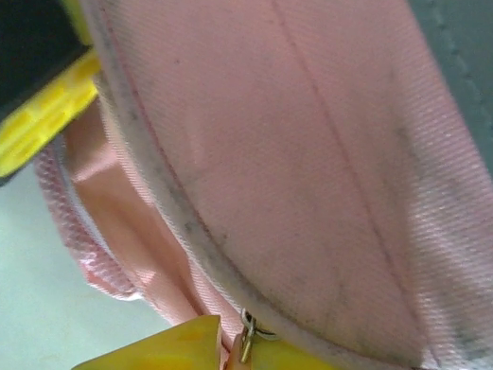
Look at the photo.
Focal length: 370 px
To get the grey strip at (x=483, y=60) straight ahead of the gripper, up or down in its camera view? Reply in plain English.
Answer: Looks like up.
Would you say the grey strip at (x=483, y=60) is left or right of the gripper? Reply in plain English.
Answer: It's right for the grey strip at (x=483, y=60).
